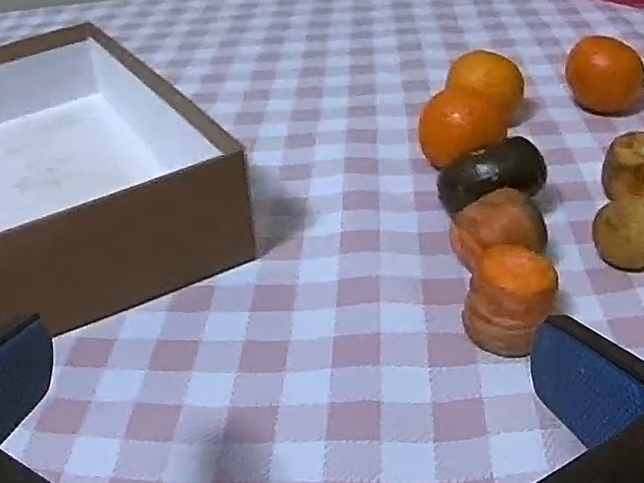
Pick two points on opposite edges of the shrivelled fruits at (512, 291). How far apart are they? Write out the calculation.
Real span ≈ 3.4 cm
Edges: (495, 355), (525, 247)
Span in the image = √((525 - 495)² + (355 - 247)²) = 112 px
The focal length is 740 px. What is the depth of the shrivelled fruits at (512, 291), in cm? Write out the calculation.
Distance = focal length · real span / span in the image = 740 · 3.4 / 112 = 22.5 cm
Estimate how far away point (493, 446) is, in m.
0.18
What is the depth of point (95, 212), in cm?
23.3
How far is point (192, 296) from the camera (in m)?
0.26
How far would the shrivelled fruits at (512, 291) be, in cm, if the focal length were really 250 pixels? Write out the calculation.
Distance = focal length · real span / span in the image = 250 · 3.4 / 112 = 7.6 cm
